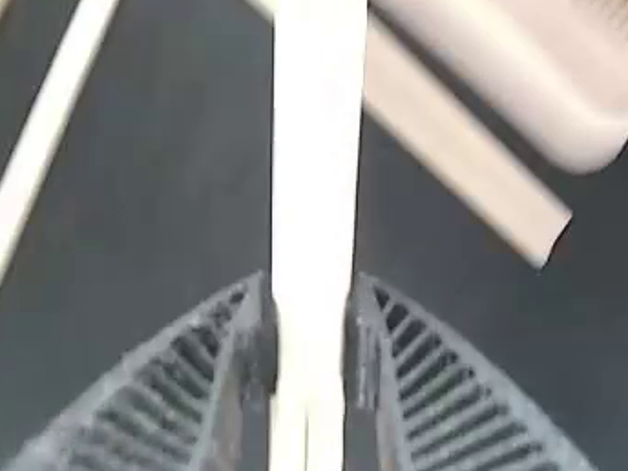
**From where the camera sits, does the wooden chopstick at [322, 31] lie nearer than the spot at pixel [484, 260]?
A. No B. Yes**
B

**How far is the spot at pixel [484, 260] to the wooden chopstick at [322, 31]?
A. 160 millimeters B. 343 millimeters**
A

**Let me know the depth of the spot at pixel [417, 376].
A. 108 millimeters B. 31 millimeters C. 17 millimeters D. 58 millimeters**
A

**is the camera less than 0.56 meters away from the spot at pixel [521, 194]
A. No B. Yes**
B

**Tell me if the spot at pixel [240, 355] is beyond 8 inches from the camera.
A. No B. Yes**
A

